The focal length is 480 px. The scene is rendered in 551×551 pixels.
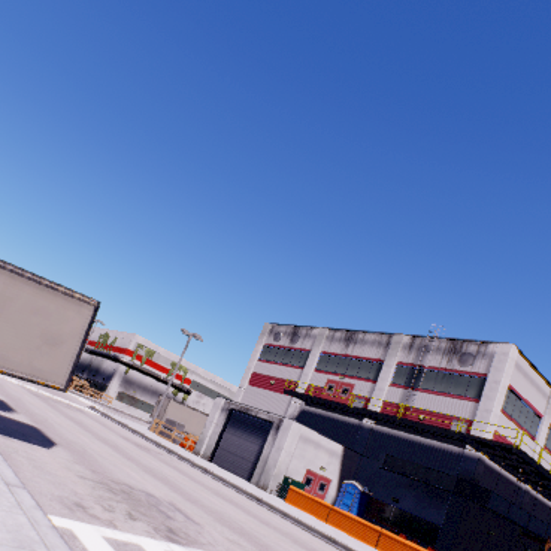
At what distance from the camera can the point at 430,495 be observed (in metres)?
30.6

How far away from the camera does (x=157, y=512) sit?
1118 centimetres

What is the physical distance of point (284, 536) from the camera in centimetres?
1613

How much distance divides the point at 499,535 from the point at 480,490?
6.92 meters

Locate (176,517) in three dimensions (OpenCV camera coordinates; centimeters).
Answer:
(-259, 642, 1164)

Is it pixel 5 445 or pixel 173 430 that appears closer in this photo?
pixel 5 445

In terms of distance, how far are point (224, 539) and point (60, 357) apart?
22.3ft

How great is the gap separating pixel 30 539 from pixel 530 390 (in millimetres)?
36693

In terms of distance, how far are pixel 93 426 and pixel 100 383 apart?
153 feet

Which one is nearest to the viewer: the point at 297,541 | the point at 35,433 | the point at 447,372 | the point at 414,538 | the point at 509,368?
the point at 35,433

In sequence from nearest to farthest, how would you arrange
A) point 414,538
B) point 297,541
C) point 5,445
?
1. point 5,445
2. point 297,541
3. point 414,538

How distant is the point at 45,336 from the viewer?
1273 cm

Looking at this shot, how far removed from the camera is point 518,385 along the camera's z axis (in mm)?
33752

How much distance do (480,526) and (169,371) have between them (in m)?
51.3

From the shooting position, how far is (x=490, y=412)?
102 feet

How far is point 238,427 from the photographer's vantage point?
34362 millimetres

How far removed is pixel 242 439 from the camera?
109 ft

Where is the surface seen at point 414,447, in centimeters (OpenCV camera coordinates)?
(957, 1221, 3308)

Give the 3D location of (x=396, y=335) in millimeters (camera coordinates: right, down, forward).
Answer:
(9485, 5134, 39023)

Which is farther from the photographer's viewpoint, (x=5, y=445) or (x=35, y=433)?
(x=35, y=433)

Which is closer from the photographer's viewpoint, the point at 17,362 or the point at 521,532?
the point at 17,362

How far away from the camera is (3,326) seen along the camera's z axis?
12026mm

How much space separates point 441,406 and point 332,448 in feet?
26.4
